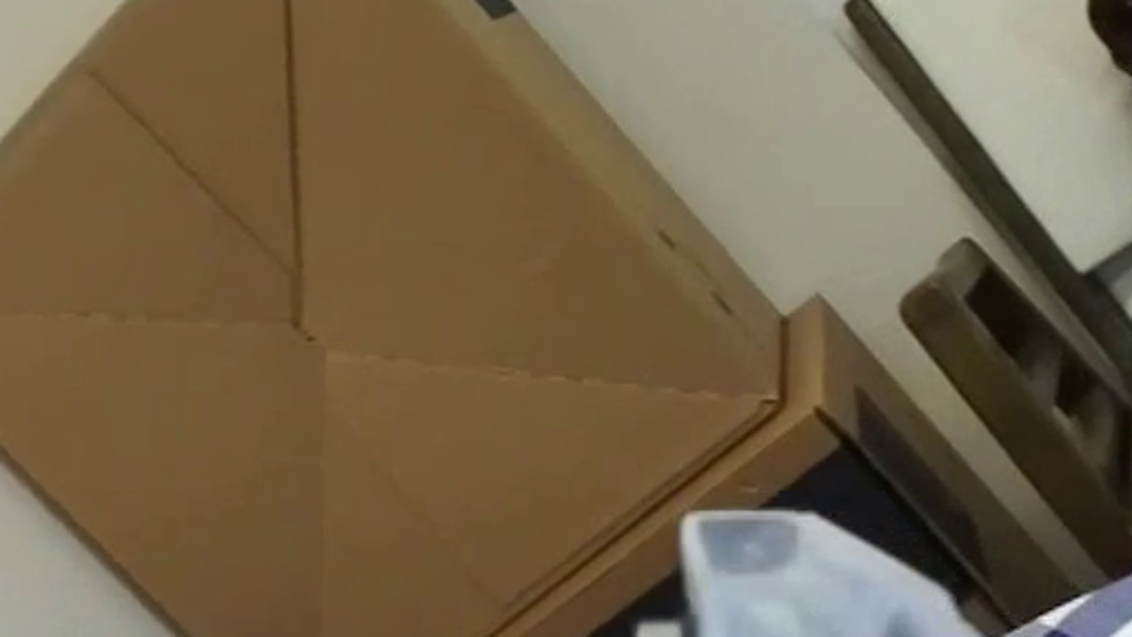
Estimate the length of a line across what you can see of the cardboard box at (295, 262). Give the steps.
Actual size ≈ 54.8 cm
Opposite edges: (87, 47), (583, 559)
Size in pixels = sqrt((583 - 87)^2 + (559 - 47)^2) = 713 px
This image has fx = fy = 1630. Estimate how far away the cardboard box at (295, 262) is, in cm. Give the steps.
Depth = focal length * actual size / size in pixels = 1630 * 54.8 / 713 = 125.3 cm
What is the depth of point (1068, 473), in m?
1.227
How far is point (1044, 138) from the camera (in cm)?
146.9
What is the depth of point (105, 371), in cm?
127.7
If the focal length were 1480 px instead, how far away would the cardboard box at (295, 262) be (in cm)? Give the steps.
Depth = focal length * actual size / size in pixels = 1480 * 54.8 / 713 = 113.8 cm
